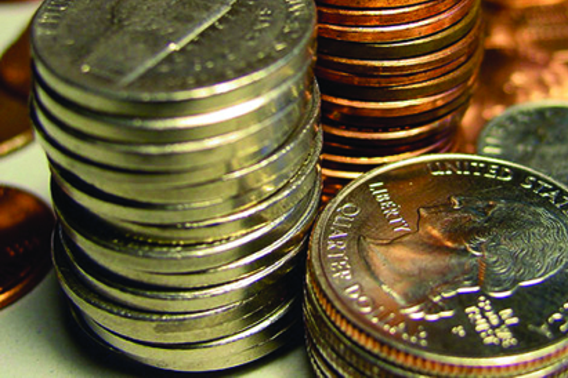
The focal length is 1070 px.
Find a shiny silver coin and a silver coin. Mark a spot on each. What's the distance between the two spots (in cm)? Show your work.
Shiny silver coin: at (172, 33), depth ≈ 7.9 cm
Silver coin: at (465, 265), depth ≈ 8.3 cm
Difference in the image plane ≈ 2.8 cm
Depth difference = 8.3 - 7.9 = 0.4 cm
Total distance = √(difference in the image plane² + depth difference²) = √(2.8² + 0.4²) = 2.8 cm
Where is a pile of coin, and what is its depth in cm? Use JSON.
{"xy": [181, 153], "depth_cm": 7.4}
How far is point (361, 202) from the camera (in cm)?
8.8
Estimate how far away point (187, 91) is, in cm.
7.3
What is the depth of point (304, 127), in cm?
8.2
